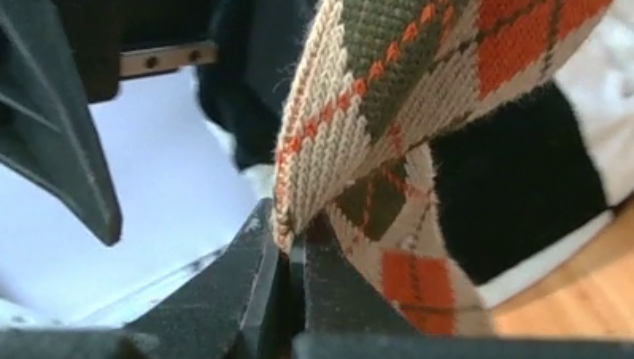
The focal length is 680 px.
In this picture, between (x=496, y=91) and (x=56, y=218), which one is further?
(x=56, y=218)

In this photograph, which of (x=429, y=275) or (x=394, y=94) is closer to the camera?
(x=394, y=94)

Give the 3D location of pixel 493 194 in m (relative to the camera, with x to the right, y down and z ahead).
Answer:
(0.125, 0.010, 0.485)

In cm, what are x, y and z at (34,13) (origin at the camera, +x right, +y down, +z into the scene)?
(-8.4, -4.9, 19.8)

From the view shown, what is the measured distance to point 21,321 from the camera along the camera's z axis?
0.445 meters

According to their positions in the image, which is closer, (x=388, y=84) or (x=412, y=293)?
(x=388, y=84)

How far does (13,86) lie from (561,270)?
1.438ft

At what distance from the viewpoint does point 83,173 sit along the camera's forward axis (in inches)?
7.94

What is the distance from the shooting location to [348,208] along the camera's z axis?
5.08 inches

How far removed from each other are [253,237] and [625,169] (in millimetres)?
461

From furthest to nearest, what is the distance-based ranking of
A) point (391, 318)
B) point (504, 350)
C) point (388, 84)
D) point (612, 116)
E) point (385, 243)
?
point (612, 116) → point (385, 243) → point (388, 84) → point (391, 318) → point (504, 350)

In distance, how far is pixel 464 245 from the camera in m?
0.507

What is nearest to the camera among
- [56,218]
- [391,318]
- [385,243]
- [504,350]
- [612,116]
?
[504,350]

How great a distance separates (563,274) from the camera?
53.1cm

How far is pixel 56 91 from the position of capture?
0.650 ft

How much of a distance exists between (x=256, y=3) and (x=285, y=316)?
0.699 feet

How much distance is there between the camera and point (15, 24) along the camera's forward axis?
19.5 cm

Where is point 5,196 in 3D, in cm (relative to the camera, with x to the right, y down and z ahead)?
(-33.1, 1.7, 73.0)

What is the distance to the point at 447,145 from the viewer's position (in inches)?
18.29

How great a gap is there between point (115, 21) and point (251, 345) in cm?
19.9

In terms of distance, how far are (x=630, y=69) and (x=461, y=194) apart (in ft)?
0.585

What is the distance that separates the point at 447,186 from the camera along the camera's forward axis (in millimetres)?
479

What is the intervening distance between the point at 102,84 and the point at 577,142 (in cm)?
34.7
